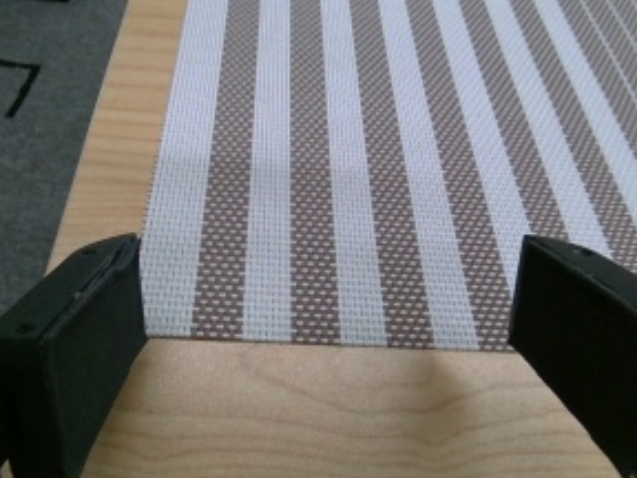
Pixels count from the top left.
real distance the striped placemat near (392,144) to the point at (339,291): 5 cm
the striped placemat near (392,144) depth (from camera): 15 cm
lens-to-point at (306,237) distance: 13 cm
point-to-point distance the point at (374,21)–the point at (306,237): 10 cm
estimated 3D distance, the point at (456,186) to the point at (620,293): 7 cm
